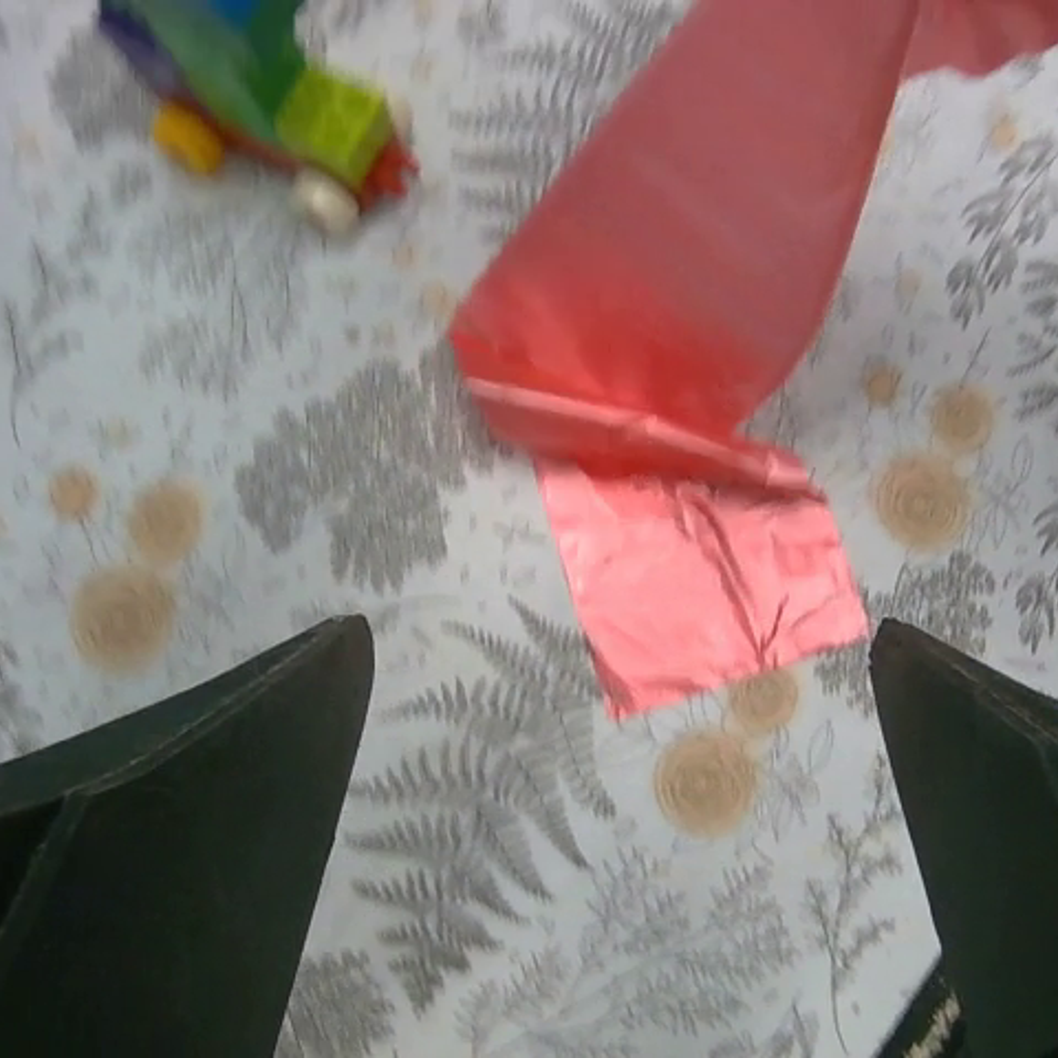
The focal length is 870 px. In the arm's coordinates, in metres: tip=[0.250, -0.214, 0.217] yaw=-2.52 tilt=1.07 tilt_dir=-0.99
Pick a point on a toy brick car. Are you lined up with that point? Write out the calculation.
Toy brick car: pixel (234, 78)
Going straight down, the gripper lands at: (589, 678)
Offset right in the picture ≈ -0.129 m
Offset up in the picture ≈ 0.203 m
Picture right, in the arm's axes = (cos(yaw), sin(yaw)) = (cos(-2.52), sin(-2.52)) = (-0.813, -0.582)
Picture up, in the arm's axes = (-sin(yaw), cos(yaw)) = (0.582, -0.813)
Move = offset right * picture right + offset up * picture up = -0.129 * (-0.813, -0.582) + 0.203 * (0.582, -0.813) = (0.223, -0.090) m
Target = tip + move = (0.250, -0.214) + (0.223, -0.090) = (0.473, -0.304) m
Distance to move = sqrt(0.223^2 + (-0.090)^2) = 0.240 m
Lined up (within 0.02 m)? 0.240 >= 0.02, so no
